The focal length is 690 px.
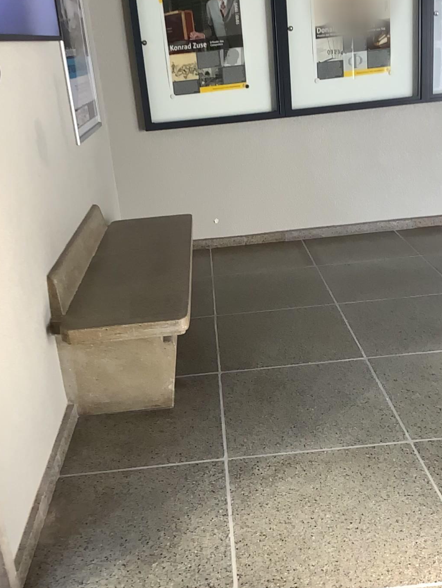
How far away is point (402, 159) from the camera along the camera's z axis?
195 inches

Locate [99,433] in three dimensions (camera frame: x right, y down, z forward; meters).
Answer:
(-0.49, 0.56, 2.75)

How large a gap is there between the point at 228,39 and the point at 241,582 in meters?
3.65

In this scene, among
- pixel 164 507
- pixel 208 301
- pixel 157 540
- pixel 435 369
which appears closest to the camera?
pixel 157 540

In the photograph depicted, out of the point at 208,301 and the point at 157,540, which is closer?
the point at 157,540

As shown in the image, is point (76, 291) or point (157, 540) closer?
point (157, 540)

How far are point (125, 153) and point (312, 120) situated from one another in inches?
52.3

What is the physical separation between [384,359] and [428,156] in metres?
2.32

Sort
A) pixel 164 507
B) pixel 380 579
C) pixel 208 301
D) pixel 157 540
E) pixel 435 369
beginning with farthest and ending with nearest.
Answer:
1. pixel 208 301
2. pixel 435 369
3. pixel 164 507
4. pixel 157 540
5. pixel 380 579

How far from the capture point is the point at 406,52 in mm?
4635

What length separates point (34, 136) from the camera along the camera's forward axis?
2.82 m

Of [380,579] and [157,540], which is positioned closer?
[380,579]

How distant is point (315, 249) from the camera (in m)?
4.74

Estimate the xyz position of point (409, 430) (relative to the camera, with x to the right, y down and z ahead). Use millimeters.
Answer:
(707, 512, 2577)

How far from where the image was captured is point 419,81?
4.69 metres

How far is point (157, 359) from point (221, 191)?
236 centimetres

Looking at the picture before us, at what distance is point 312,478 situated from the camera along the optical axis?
7.73ft

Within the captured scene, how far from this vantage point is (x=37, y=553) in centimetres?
211

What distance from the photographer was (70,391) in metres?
2.88

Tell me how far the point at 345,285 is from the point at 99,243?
4.75ft

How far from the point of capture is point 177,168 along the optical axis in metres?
4.88

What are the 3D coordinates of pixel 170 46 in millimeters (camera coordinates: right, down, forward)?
(-336, -1644, 4597)

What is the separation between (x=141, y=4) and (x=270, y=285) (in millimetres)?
2032
